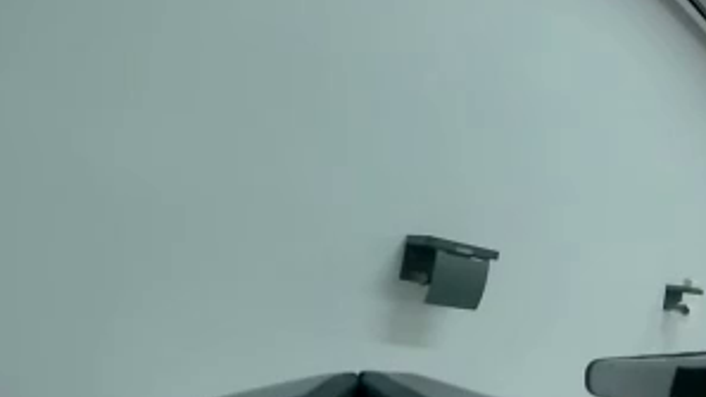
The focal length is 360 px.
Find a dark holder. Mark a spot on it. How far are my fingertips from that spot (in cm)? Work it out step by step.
Where the fingertips would meet: pixel (376, 364), depth ≈ 11.0 cm
Dark holder: pixel (448, 269), depth ≈ 67.1 cm
Ahead = object depth − fingertip depth = 67.1 − 11.0 = 56.1 cm
Right of the fingertips ≈ 17.7 cm
Down from the fingertips ≈ 8.2 cm
Straight-line distance = √(ahead² + right² + down²) = √(56.1² + 17.7² + 8.2²) = 59.4 cm
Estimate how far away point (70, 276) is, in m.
0.553
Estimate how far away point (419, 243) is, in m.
0.693
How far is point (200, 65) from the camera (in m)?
0.655
